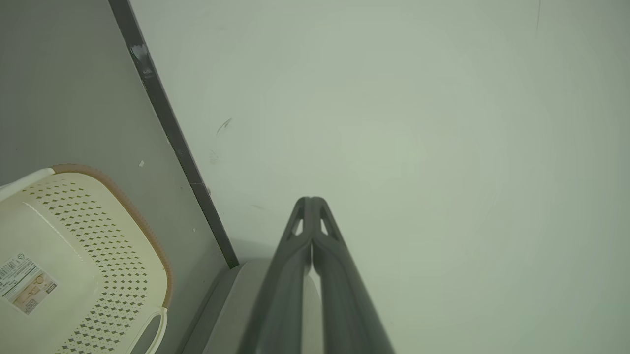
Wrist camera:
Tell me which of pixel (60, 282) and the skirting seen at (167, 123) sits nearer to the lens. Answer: pixel (60, 282)
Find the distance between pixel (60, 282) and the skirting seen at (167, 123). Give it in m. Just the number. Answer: 0.397
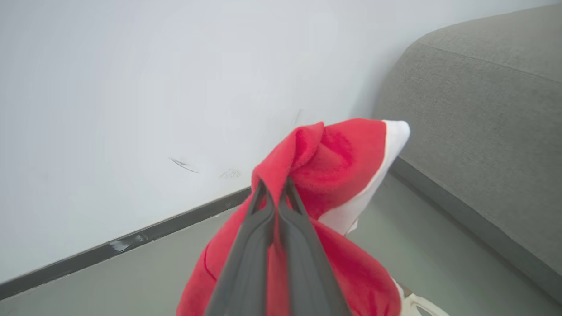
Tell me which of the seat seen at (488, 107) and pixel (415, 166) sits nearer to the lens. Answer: seat seen at (488, 107)
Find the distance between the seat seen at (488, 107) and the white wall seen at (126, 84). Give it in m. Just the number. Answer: 0.516
